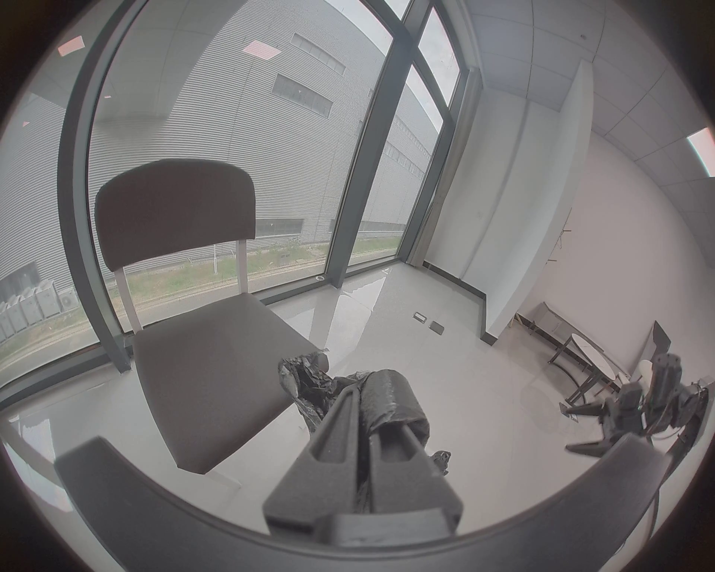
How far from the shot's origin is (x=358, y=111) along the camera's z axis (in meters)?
1.00

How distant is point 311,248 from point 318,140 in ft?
2.34

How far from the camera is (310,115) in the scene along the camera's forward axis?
2.600 ft

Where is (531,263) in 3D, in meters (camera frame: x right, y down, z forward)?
(1.374, -0.189, 1.194)

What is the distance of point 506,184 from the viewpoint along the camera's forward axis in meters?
1.95

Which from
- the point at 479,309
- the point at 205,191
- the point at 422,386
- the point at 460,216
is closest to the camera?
the point at 205,191

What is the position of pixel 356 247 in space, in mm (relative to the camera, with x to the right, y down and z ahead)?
(-9, -375, 1790)

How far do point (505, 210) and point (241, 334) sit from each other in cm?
299.4

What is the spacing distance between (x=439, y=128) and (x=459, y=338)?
246.0 centimetres

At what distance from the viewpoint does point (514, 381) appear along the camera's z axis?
1.15m

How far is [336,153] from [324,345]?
3.885ft

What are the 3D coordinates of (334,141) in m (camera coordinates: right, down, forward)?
(-0.143, -0.898, 1.008)

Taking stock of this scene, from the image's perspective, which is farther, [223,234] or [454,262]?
[454,262]

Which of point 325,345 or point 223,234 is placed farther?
point 325,345

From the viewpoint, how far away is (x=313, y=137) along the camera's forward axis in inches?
35.18

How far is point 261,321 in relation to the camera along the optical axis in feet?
1.56

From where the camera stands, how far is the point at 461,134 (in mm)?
1802

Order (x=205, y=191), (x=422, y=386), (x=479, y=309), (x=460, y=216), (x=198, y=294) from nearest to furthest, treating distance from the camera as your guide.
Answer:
(x=205, y=191) < (x=198, y=294) < (x=422, y=386) < (x=479, y=309) < (x=460, y=216)

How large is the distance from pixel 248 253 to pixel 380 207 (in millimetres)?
1294

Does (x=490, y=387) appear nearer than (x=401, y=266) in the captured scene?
Yes

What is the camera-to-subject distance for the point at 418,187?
2237 mm

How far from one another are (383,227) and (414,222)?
0.76m

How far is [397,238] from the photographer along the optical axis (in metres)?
2.50
